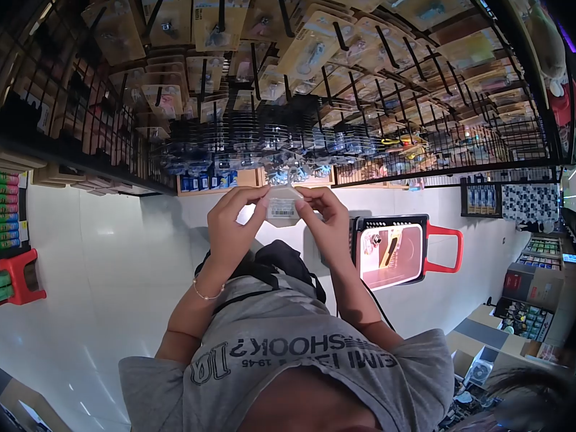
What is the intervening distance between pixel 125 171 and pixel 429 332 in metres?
0.671

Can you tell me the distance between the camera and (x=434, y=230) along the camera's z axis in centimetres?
101.3

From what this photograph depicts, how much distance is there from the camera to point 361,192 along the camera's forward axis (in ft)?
5.139

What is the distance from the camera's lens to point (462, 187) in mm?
2037

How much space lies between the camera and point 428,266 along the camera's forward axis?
1.042 m

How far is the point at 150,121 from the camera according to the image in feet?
1.352

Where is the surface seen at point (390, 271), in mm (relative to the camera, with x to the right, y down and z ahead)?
(618, 333, 1198)

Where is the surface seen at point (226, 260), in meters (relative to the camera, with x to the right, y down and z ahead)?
(-0.083, 0.061, 0.288)

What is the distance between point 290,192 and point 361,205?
1.460 metres

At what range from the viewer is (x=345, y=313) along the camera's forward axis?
1.204 ft

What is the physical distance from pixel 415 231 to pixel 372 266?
1.074 ft

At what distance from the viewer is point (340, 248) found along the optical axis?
30.3 centimetres

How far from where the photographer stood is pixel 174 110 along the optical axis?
1.184ft

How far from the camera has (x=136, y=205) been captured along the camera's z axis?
3.536 ft

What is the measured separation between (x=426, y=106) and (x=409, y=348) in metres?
0.651

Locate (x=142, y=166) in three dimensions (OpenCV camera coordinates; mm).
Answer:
(-432, -148, 543)
